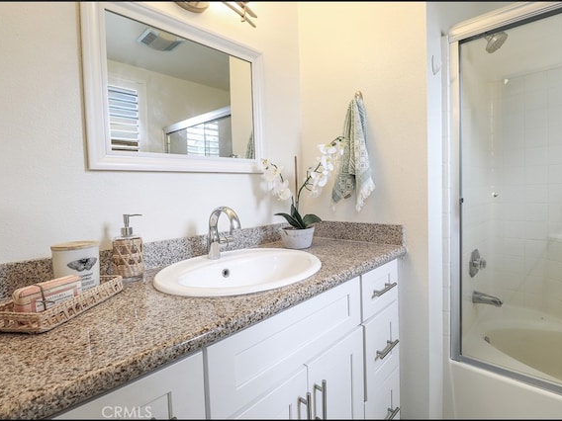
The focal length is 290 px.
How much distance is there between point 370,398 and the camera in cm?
92

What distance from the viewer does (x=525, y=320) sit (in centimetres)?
146

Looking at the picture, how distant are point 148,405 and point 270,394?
0.26 m

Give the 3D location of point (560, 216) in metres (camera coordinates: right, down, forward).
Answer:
(1.46, 0.03, 1.46)

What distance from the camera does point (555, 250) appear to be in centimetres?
145

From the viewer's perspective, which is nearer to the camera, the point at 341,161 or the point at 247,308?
the point at 247,308

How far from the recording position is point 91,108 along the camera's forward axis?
2.12ft

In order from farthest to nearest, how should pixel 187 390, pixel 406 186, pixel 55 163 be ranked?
pixel 406 186, pixel 55 163, pixel 187 390

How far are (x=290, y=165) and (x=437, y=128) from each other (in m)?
0.63

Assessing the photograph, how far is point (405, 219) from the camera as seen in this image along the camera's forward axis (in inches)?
43.9

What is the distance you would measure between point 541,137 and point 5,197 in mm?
2163

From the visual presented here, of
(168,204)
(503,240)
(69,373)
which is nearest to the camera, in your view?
(69,373)

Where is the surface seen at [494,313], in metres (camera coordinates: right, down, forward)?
(1.07, 0.52, 1.41)

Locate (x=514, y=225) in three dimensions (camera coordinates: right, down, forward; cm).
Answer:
(125, 8, 151)

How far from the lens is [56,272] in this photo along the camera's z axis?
2.07ft

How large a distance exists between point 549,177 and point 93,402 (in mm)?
2015

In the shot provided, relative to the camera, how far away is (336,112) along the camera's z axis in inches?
49.8

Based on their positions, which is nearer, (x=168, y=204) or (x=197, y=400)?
(x=197, y=400)

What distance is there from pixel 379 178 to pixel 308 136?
397mm

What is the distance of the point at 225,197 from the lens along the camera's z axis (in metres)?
1.06

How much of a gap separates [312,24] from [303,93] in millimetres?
441

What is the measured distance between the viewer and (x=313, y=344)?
0.71 meters

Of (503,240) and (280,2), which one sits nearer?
(280,2)
